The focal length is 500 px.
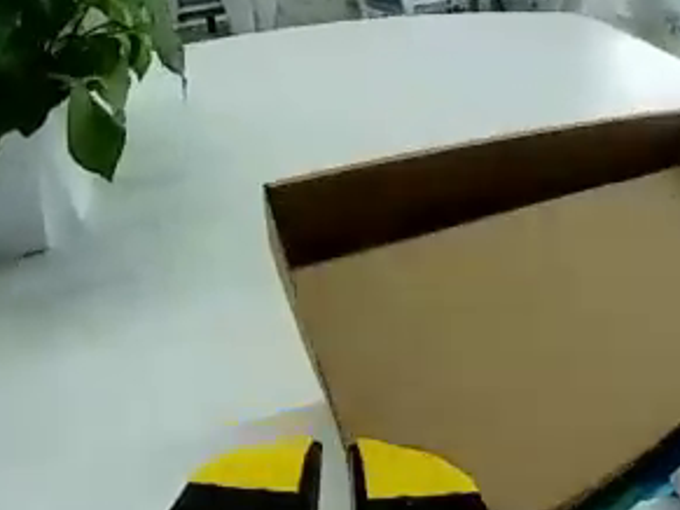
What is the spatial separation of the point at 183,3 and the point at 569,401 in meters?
3.042

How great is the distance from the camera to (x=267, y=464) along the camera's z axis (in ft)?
0.312

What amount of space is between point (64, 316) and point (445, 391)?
296 mm

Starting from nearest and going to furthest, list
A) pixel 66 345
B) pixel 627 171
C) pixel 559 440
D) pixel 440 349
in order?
pixel 559 440 < pixel 440 349 < pixel 627 171 < pixel 66 345

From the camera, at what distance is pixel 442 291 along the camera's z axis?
22.5 cm

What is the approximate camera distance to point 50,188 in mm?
369

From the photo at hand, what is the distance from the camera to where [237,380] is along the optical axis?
0.303m

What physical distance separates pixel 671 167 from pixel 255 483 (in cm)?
33.6

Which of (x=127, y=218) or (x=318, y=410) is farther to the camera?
(x=127, y=218)

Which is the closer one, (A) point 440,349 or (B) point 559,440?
(B) point 559,440

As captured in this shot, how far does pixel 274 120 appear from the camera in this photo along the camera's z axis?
22.75 inches

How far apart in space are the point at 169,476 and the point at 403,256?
18.0cm

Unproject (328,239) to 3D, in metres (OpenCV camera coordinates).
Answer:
(-0.006, -0.007, 0.235)

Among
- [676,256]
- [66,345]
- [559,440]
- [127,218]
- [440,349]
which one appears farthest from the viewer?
[127,218]

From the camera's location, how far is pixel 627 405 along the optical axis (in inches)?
7.06

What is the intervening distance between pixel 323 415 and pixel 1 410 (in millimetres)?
225

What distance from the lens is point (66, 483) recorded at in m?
0.239

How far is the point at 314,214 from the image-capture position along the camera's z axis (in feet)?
0.741

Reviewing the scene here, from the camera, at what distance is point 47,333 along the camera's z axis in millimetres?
327

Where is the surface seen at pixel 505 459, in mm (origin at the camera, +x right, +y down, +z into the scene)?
(62, 78, 167)

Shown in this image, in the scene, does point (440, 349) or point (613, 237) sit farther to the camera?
point (613, 237)

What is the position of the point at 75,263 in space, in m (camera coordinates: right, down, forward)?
(-0.230, 0.011, 0.387)

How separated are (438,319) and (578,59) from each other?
76.4 cm
